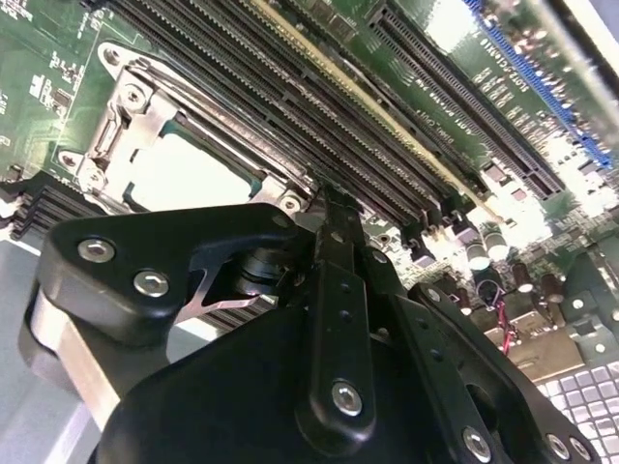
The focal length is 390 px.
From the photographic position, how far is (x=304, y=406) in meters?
0.061

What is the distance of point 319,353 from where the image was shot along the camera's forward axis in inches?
2.70

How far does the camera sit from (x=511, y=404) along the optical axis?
0.281 ft

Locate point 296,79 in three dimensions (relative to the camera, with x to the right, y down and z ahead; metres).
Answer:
(-0.004, -0.050, 0.126)

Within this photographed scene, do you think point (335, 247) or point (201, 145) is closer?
point (335, 247)

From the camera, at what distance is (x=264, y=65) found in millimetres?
125

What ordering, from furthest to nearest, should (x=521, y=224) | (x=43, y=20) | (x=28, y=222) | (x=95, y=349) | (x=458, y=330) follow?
(x=28, y=222)
(x=521, y=224)
(x=43, y=20)
(x=458, y=330)
(x=95, y=349)

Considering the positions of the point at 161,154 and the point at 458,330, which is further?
the point at 161,154

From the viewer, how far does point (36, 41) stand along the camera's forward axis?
0.428 ft

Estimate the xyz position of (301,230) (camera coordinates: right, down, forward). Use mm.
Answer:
(-2, 0, 122)

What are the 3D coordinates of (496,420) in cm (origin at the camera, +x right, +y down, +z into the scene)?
(4.3, 4.4, 8.7)

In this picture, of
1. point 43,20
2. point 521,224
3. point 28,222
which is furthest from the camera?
point 28,222

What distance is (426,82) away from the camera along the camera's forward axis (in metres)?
0.118

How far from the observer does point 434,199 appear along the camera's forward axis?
0.149 metres

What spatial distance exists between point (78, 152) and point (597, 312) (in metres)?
0.226

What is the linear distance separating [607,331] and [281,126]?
15.3 centimetres

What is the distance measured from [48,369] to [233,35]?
0.103 m

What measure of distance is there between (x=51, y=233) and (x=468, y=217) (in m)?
0.130

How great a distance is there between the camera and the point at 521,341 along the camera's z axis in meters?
0.181

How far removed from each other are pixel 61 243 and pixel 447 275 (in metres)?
0.158

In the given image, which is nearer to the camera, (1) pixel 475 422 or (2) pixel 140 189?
(1) pixel 475 422

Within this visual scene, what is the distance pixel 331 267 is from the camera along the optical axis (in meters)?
0.097

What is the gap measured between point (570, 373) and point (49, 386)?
22.5 centimetres
